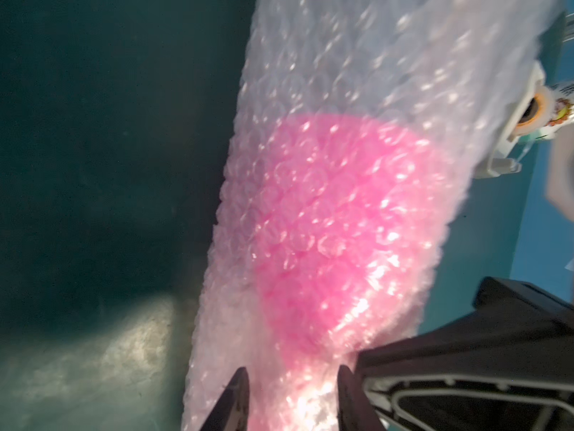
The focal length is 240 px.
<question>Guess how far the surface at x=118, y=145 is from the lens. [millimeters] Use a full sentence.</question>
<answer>From the viewpoint of this photo, the surface at x=118, y=145 is 102 mm away.</answer>
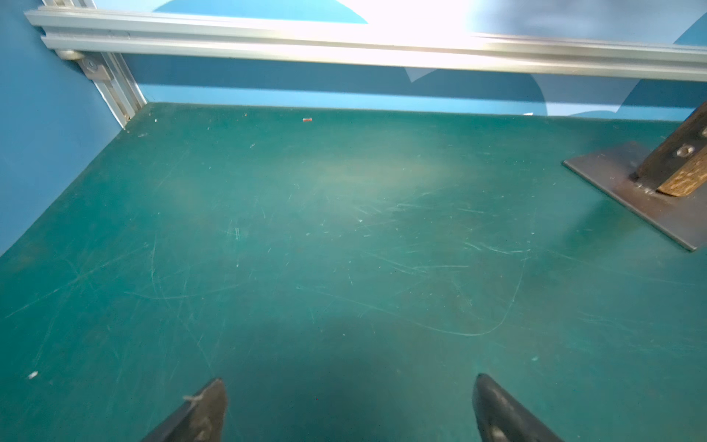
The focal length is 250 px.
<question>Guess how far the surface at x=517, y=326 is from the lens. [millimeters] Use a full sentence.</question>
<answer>From the viewpoint of this photo, the surface at x=517, y=326 is 171 mm away.</answer>
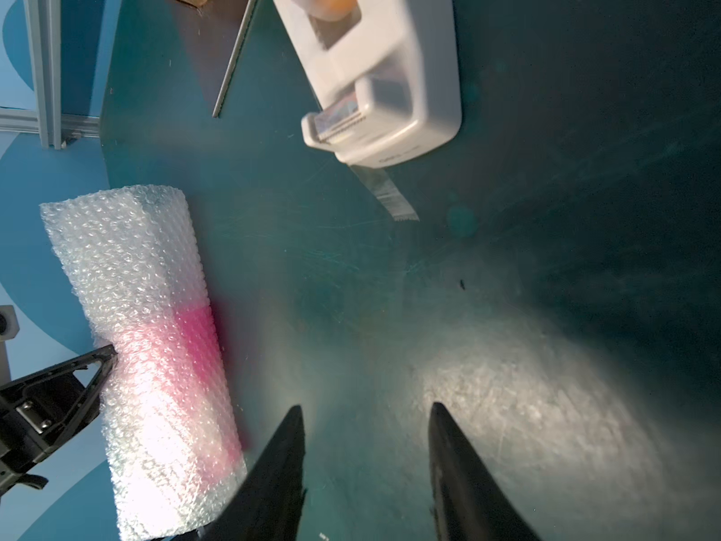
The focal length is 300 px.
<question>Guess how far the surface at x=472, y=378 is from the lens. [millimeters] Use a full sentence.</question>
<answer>From the viewpoint of this photo, the surface at x=472, y=378 is 133 mm away.</answer>
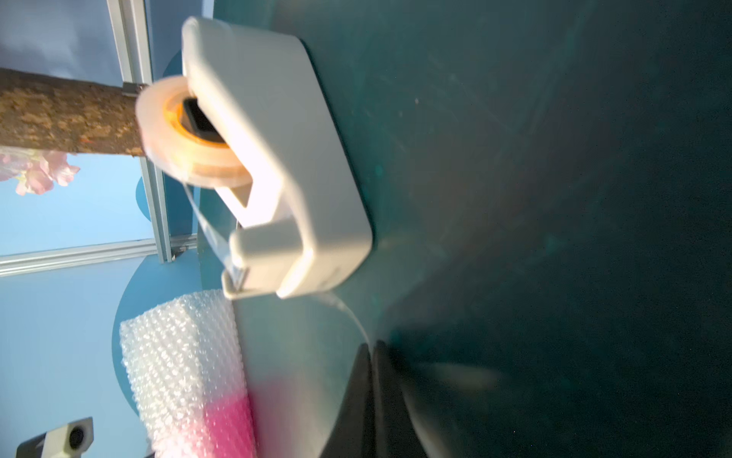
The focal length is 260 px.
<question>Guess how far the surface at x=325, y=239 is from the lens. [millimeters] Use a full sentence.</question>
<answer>From the viewpoint of this photo, the surface at x=325, y=239 is 84 mm away.</answer>
